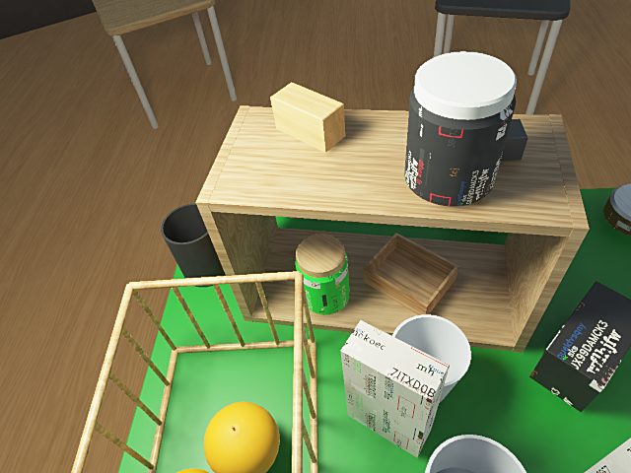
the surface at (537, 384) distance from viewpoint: 56.2 cm
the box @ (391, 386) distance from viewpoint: 42.1 cm
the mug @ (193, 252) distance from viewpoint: 63.6 cm
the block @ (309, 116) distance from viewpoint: 48.3 cm
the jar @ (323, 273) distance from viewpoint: 56.1 cm
